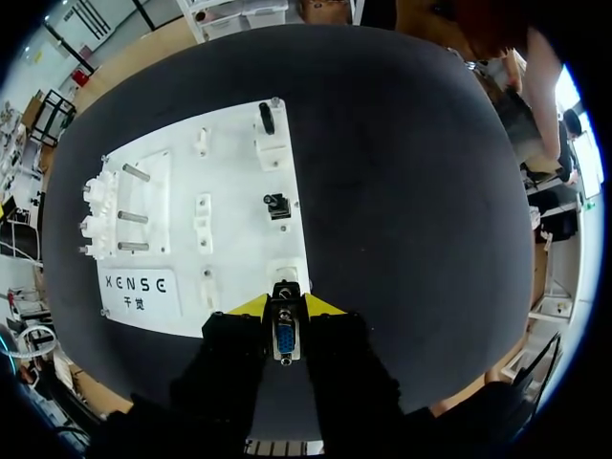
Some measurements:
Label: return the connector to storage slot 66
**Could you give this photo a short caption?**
Gripper holding a connector beside a white board

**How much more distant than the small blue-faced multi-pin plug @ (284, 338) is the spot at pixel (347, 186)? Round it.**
Around 10 cm.

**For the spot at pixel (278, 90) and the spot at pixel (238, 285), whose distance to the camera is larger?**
The spot at pixel (278, 90).

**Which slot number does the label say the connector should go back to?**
It should go back to slot 66.

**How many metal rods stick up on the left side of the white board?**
There are three metal rods.

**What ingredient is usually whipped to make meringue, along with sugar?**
Egg whites

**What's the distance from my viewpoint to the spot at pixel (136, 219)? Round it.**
Around 16 cm.

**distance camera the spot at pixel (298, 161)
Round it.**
Around 20 cm.

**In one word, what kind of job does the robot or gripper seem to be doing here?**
Assembly

